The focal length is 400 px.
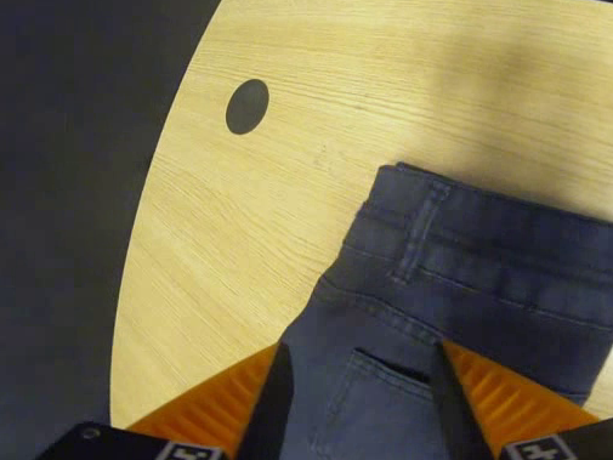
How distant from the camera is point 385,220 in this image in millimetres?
206

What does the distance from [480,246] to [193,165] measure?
0.873 ft

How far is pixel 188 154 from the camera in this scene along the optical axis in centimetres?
35.1

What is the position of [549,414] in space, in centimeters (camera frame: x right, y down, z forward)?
(6.6, 6.3, 8.3)

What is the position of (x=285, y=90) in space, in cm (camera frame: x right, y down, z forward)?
(-1.7, -11.9, 27.6)

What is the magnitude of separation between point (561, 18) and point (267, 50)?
0.23 m

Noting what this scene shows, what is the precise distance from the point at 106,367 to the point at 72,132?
0.39 meters

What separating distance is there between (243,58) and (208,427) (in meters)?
0.32

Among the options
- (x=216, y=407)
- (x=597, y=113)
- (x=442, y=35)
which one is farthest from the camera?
(x=442, y=35)

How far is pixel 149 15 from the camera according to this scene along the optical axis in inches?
12.13

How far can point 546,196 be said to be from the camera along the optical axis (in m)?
0.16

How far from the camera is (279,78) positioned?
281 mm

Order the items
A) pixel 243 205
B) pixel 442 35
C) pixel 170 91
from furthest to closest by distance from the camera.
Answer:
pixel 170 91 > pixel 243 205 > pixel 442 35

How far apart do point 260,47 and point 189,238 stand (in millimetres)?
201

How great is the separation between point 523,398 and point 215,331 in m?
0.26

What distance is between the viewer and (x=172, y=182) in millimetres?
365

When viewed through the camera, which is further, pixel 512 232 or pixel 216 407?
pixel 512 232

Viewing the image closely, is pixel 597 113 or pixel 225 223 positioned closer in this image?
pixel 597 113

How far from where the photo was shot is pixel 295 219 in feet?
0.86

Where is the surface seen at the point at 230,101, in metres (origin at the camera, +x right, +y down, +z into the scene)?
(-0.069, -0.125, 0.316)

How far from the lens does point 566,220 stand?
145mm

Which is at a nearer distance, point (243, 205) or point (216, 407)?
point (216, 407)

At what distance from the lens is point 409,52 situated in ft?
0.69
